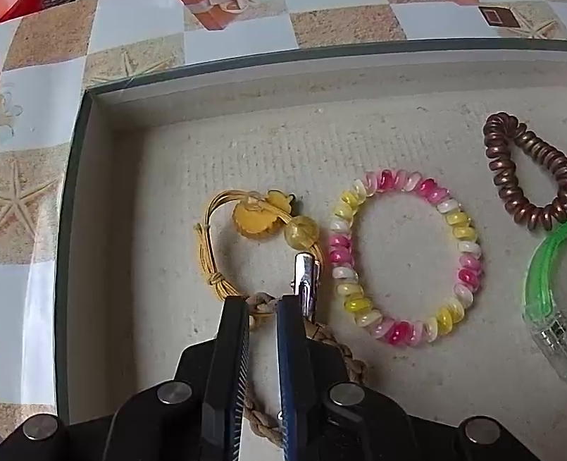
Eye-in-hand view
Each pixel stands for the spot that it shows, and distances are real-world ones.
The segment joining pixel (x=518, y=360) and pixel (x=333, y=390) has a length of 11cm.
The distance of pixel (x=90, y=13) from pixel (x=73, y=356) is about 23cm.
The estimated distance from pixel (x=372, y=124) to pixel (x=120, y=352) is 15cm.
